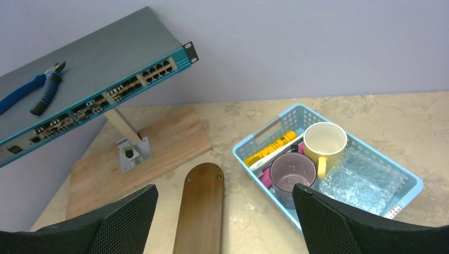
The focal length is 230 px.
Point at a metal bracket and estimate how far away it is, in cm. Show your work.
Location: (189, 47)
Edge pixels: (186, 43), (195, 62)
Size in the image = sqrt((195 - 186)^2 + (62 - 43)^2) = 21 px
Physical size ≈ 4.0 cm
Distance from the camera = focal length * physical size / size in the image = 230 * 4.0 / 21 = 43.8 cm
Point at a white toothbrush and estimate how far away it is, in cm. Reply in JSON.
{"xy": [262, 162], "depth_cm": 54.2}
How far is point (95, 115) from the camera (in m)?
0.417
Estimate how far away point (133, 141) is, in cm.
65.0
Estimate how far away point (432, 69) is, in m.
0.535
